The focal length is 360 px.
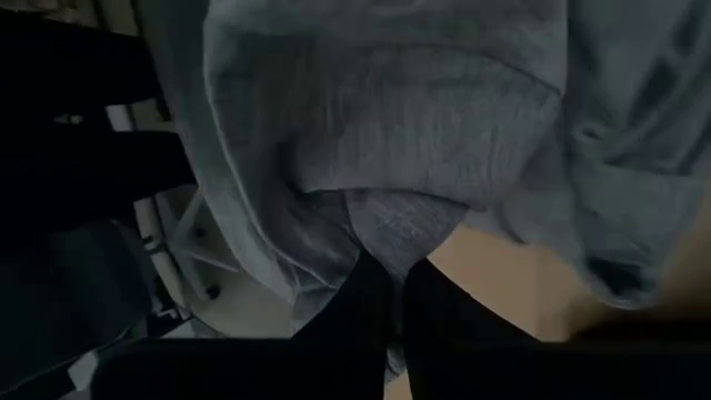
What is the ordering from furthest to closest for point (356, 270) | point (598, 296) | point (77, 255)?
point (77, 255)
point (598, 296)
point (356, 270)

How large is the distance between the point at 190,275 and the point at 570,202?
1895 mm

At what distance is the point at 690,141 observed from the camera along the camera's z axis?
14.1 centimetres

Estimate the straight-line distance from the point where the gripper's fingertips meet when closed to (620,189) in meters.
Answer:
0.12

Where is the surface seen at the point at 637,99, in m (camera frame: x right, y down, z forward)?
(0.112, -0.041, 0.143)

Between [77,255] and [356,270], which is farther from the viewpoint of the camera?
[77,255]

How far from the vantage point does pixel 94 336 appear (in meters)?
1.28

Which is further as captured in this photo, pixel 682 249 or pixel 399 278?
pixel 682 249

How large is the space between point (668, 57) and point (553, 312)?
0.418 feet

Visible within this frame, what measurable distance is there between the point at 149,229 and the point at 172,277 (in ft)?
0.93

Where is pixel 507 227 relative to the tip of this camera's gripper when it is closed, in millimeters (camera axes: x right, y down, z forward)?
(67, -6, 79)

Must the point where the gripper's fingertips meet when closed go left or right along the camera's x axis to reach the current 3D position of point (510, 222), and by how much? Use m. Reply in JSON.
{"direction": "right", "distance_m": 0.068}

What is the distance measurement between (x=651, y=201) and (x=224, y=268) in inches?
65.73

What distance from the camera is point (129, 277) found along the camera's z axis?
132.2 centimetres

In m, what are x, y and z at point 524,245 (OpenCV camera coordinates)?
(0.088, 0.022, 0.190)

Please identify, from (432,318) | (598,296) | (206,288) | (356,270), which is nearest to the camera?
(432,318)

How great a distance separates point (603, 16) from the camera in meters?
0.14

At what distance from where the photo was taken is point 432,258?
0.731 ft

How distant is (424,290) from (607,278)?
5.47 inches

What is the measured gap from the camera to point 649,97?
14.2 centimetres

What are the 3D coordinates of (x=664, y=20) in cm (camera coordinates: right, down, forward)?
(11.3, -6.7, 13.2)

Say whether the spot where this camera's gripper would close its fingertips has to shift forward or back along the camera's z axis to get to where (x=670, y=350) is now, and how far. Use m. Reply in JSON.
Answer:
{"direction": "back", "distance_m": 0.074}

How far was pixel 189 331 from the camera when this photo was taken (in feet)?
7.01

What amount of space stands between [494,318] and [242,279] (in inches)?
70.47

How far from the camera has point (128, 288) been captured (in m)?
1.32

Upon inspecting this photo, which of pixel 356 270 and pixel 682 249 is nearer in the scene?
pixel 356 270

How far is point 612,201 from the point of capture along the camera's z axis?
6.30 inches
